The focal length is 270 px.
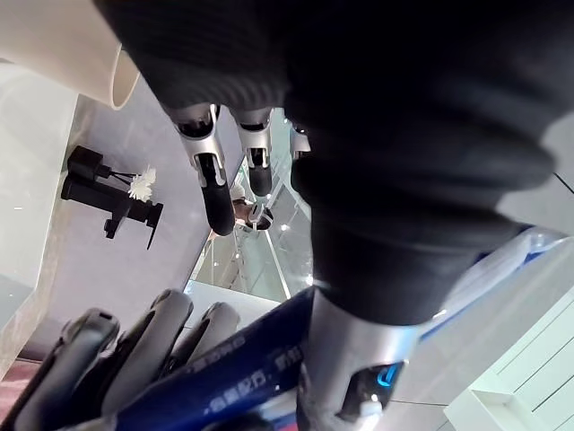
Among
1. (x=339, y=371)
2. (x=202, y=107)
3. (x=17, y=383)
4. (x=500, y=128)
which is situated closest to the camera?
(x=500, y=128)

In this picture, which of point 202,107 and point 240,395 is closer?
point 240,395

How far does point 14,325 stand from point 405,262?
2.383 feet

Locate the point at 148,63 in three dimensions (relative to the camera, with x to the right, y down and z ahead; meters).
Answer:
(-0.036, -0.041, 0.068)

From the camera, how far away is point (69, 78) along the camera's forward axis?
0.195 m

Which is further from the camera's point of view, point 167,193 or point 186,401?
point 167,193

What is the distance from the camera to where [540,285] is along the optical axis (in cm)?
105.0

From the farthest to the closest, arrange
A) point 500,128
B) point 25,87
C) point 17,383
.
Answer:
point 17,383 → point 25,87 → point 500,128

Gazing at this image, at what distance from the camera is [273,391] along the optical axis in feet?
0.252

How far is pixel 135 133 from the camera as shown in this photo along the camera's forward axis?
550mm

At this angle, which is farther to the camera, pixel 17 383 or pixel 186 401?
pixel 17 383

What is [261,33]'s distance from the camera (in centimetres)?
5.5

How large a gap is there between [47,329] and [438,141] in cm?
98.6

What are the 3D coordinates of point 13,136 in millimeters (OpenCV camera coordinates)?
(-423, -137, 403)

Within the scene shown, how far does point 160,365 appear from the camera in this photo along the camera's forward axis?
9.3 centimetres

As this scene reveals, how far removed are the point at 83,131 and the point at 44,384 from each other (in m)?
0.550

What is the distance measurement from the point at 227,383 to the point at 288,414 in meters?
0.021

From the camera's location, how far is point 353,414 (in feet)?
0.236

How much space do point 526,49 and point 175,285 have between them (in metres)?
0.824

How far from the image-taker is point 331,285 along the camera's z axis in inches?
2.59

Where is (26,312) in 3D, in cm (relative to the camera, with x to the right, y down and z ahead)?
(-54.1, 17.4, 54.6)

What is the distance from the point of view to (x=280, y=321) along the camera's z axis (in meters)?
0.083

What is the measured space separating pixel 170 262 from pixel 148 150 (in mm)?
295
